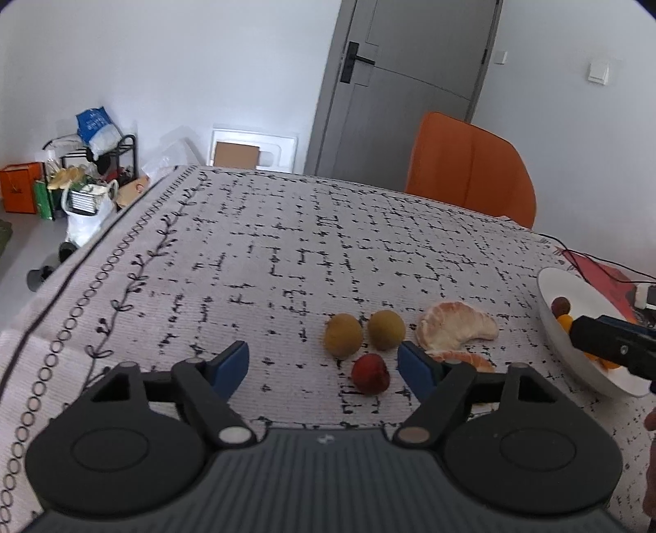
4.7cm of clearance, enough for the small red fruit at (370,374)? Yep
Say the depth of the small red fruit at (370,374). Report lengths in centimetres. 16.4cm.
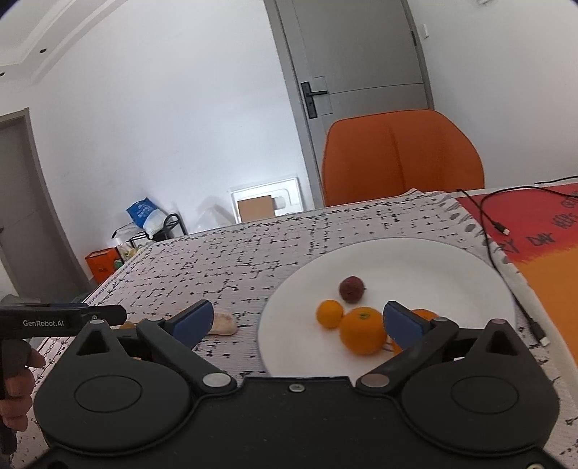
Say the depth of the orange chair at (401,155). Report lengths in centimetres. 69.9cm.
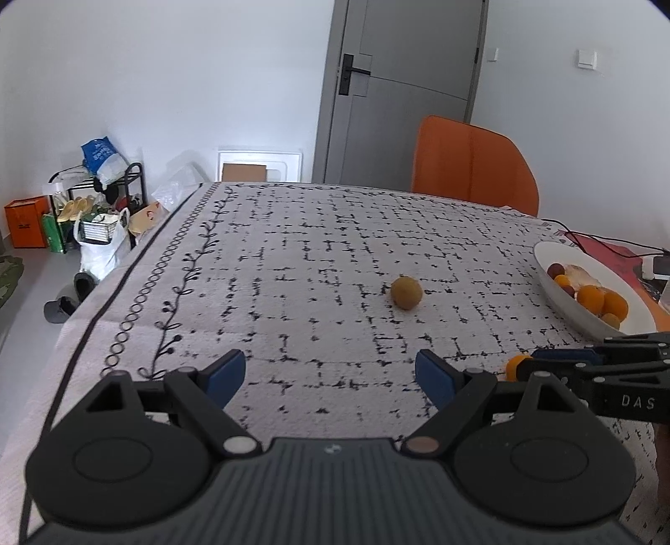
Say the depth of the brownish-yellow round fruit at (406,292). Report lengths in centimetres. 24.8cm.
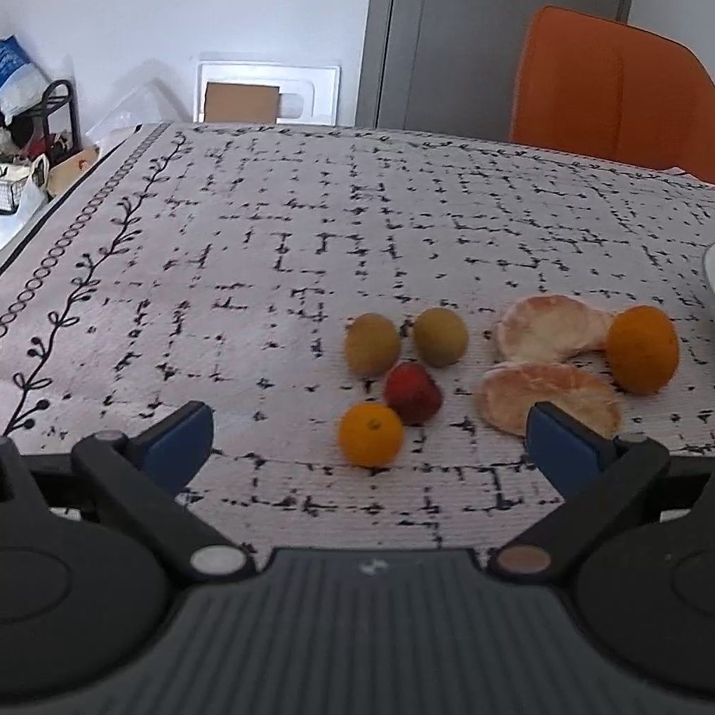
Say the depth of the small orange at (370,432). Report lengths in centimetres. 18.2cm.
